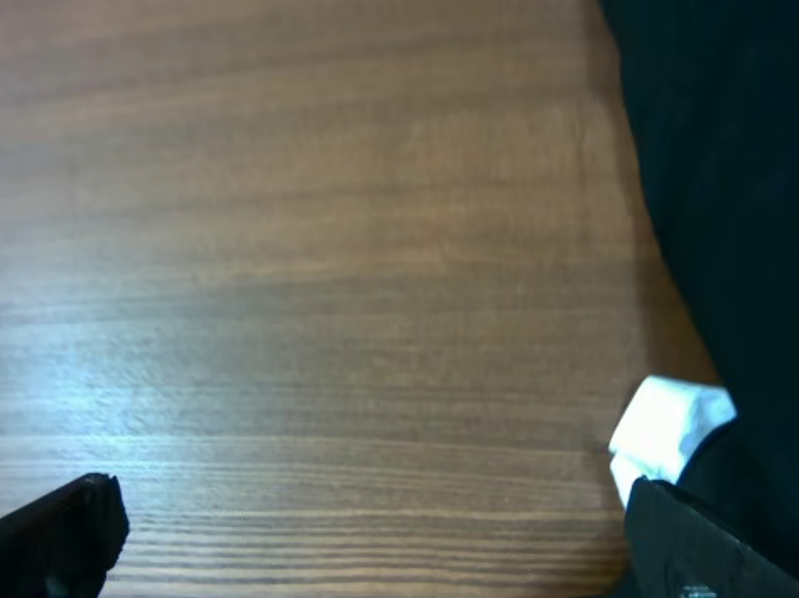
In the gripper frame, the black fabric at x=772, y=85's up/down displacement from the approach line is 5.8 centimeters up.
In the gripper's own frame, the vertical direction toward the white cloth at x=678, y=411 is down.
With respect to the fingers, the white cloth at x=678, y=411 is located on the right.
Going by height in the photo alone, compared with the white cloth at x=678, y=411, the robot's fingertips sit lower.
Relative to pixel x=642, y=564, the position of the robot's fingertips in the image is higher.
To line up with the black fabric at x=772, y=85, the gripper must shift right.
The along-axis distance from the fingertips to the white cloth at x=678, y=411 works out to 12.9 centimeters.
